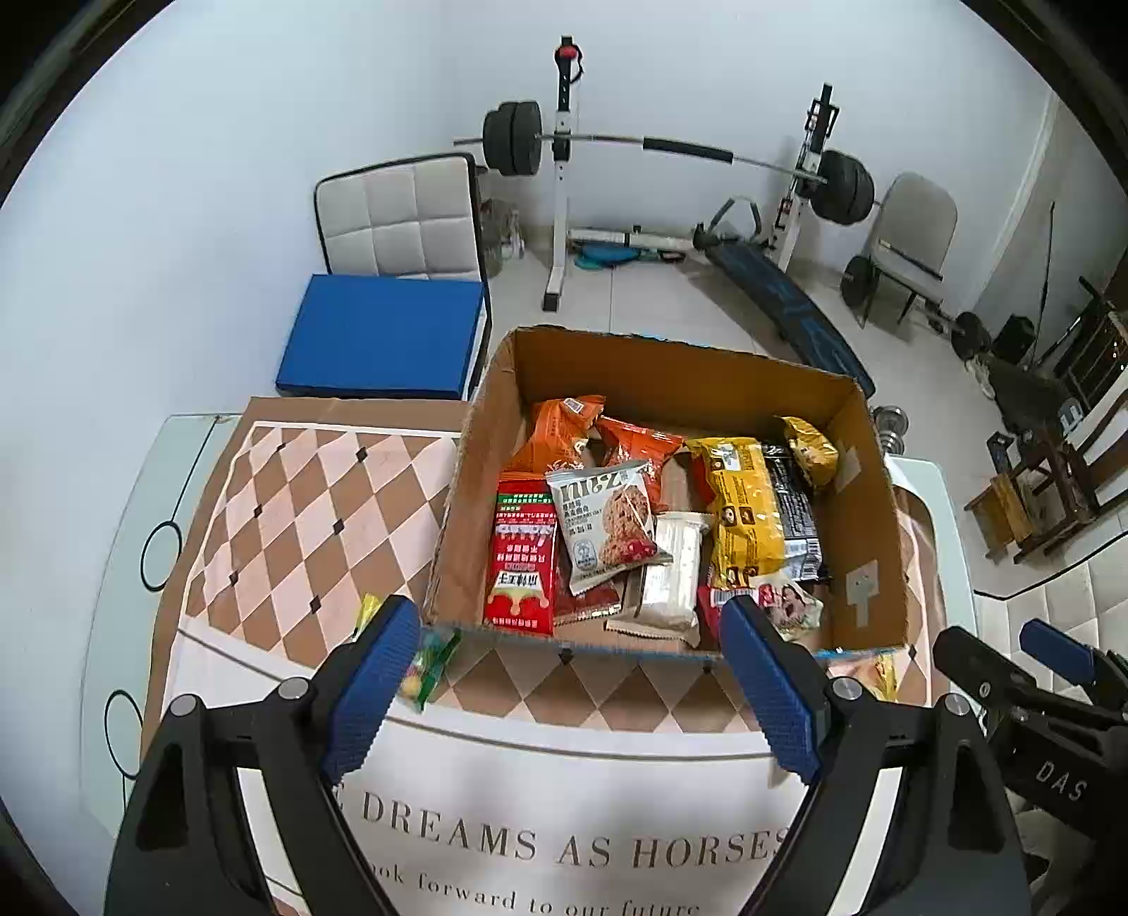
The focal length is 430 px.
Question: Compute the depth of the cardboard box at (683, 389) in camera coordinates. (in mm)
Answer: Approximately 393 mm

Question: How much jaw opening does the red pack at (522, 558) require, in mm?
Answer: Approximately 54 mm

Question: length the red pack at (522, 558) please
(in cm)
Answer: Approximately 12.8 cm

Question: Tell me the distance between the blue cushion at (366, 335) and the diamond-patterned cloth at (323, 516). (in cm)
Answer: Approximately 56.5 cm

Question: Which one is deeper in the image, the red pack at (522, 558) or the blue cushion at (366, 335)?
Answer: The blue cushion

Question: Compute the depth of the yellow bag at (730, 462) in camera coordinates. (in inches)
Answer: Approximately 14.6 in

